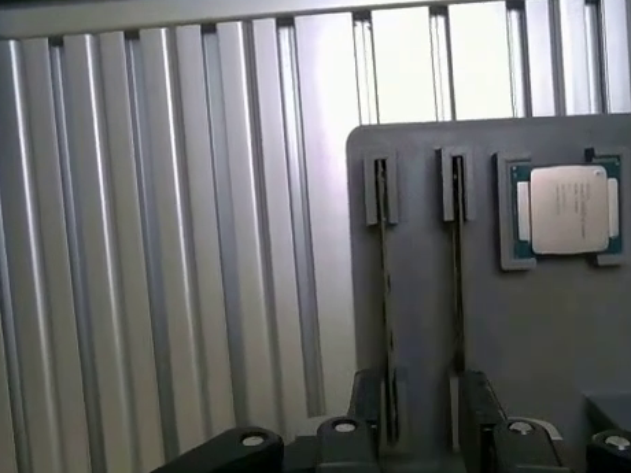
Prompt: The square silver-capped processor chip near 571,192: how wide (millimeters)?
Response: 39 millimeters

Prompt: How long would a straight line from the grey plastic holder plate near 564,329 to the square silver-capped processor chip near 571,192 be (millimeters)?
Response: 71 millimeters

